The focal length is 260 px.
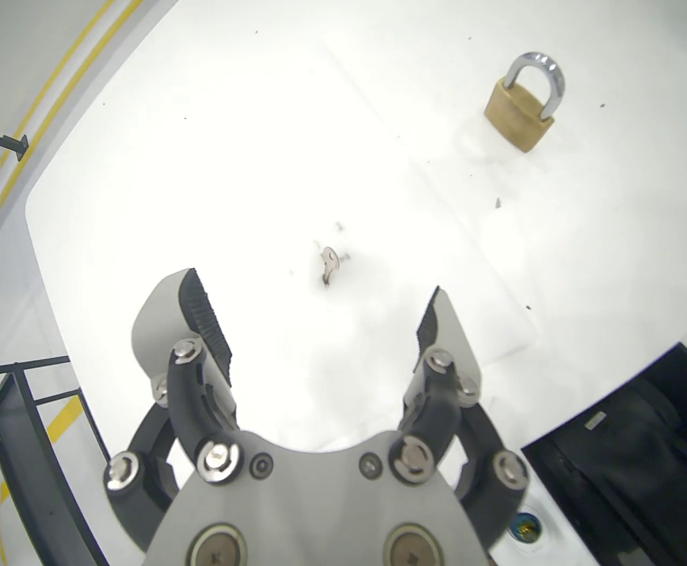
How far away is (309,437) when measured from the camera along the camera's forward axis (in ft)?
0.692

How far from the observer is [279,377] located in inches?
8.68

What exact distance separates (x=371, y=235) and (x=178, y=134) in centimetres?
24.3

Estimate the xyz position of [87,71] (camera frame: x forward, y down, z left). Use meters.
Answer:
(1.253, -1.191, 1.311)

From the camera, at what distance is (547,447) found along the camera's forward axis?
0.169 metres

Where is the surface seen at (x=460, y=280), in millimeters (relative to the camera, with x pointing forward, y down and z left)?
(187, -4, -100)

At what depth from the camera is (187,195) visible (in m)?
0.262

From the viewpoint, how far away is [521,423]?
0.171m

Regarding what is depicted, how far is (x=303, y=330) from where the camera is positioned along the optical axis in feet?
0.711

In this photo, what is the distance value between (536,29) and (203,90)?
0.313 meters

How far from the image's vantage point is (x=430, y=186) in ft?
0.643

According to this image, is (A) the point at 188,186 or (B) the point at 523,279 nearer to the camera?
(B) the point at 523,279

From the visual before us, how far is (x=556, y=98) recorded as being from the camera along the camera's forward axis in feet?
0.429

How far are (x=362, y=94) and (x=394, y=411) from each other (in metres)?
0.265

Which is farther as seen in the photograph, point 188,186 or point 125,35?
point 125,35

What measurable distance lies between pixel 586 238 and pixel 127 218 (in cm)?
42.9
